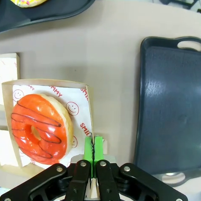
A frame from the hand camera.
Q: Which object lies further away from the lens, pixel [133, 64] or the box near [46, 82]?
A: pixel [133, 64]
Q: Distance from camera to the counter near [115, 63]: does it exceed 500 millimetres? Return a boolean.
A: false
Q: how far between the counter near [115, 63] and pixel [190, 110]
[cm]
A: 23.3 centimetres
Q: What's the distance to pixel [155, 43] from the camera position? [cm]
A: 32.9 centimetres
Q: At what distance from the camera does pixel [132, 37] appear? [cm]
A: 33.3 centimetres
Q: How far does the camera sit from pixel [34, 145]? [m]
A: 0.151 metres
